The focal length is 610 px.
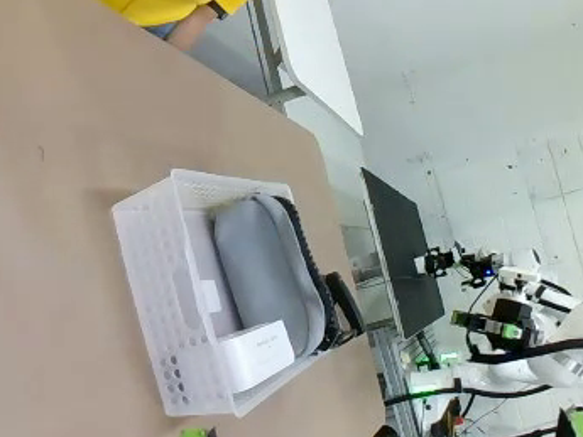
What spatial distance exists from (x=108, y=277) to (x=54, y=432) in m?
0.151

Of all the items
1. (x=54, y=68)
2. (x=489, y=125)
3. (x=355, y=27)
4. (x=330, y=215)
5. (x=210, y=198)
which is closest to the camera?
(x=54, y=68)

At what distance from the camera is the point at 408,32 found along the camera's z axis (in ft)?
10.302

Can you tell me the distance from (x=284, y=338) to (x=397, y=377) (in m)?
1.455

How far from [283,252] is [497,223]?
3030mm

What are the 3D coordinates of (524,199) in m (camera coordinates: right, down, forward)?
(1.355, -0.118, 3.393)

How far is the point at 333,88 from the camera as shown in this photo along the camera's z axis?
1.611m

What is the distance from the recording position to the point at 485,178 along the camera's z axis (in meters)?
3.492

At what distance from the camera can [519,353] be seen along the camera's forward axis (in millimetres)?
1002

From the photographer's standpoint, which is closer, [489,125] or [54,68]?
[54,68]

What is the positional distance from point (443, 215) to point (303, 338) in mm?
3067

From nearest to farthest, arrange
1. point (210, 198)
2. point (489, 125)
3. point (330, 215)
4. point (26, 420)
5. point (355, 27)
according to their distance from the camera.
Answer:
point (26, 420) → point (210, 198) → point (330, 215) → point (355, 27) → point (489, 125)

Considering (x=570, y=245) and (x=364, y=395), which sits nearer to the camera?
(x=364, y=395)

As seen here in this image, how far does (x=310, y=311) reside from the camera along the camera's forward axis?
0.663 meters

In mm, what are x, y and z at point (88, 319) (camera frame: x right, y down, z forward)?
(-161, 78, 462)

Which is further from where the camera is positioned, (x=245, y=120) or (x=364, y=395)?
(x=364, y=395)

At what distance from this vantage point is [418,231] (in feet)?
9.282

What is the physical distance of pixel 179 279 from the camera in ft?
1.648

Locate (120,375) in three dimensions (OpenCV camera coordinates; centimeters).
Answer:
(-14.2, 12.7, 47.9)

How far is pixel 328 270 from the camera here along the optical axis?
1069 mm

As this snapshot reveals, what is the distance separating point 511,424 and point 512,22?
7.247 ft

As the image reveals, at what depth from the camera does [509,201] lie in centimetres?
342.7

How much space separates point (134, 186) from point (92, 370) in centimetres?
19.7
